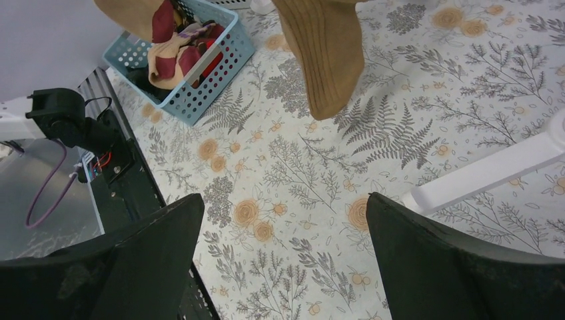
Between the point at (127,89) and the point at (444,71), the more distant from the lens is the point at (127,89).
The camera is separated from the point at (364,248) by thirty-five centimetres.
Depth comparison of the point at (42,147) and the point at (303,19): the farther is the point at (42,147).
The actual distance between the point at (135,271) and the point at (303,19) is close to twenty-four centimetres.
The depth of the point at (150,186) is fifty-two centimetres.
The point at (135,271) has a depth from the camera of eight centimetres.
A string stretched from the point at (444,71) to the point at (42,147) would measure ninety-one centimetres.
